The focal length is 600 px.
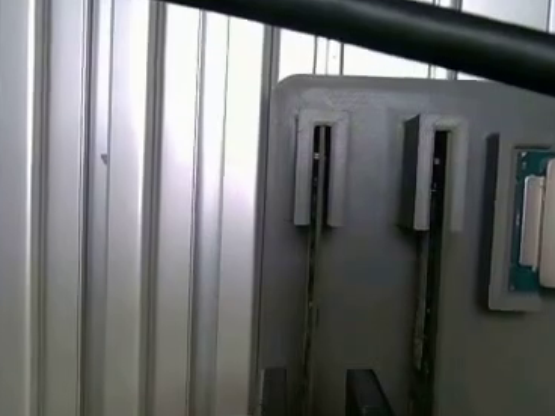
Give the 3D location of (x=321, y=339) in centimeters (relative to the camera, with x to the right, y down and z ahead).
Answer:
(1.5, 4.6, 20.3)

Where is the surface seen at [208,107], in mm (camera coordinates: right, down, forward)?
(-24, -35, 209)

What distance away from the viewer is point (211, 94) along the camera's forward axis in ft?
0.687

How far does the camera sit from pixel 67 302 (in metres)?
0.211

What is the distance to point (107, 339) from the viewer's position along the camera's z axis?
211 mm

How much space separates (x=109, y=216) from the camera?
0.690ft

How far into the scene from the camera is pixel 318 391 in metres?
0.203

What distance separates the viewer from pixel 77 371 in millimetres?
211

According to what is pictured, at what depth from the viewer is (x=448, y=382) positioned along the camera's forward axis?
202mm

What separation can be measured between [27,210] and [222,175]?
2.78 inches

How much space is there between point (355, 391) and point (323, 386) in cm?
7.1

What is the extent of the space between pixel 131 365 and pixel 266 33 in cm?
12.7

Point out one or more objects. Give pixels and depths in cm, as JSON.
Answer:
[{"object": "ram", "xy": [311, 272], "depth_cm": 20.1}, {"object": "grey holder", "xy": [368, 177], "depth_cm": 20.2}]

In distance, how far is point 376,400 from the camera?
0.127 m

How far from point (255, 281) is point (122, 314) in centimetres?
4.9
